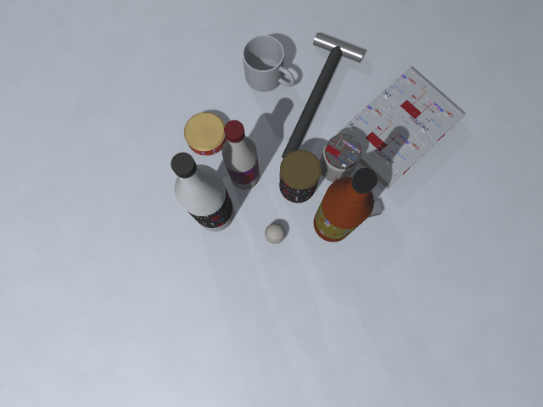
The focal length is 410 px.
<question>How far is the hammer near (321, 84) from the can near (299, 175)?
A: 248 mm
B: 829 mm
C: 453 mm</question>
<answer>A</answer>
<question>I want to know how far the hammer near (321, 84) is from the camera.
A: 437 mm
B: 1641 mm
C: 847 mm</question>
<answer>C</answer>
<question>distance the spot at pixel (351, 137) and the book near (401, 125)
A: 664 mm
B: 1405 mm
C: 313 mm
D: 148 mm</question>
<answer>D</answer>
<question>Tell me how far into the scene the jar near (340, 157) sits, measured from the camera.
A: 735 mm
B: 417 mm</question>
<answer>A</answer>
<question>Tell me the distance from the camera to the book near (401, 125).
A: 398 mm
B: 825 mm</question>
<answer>B</answer>
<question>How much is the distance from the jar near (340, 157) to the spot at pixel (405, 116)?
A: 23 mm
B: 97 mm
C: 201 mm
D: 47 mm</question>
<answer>C</answer>
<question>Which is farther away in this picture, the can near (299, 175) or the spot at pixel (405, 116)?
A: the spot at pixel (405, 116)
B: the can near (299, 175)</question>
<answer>A</answer>
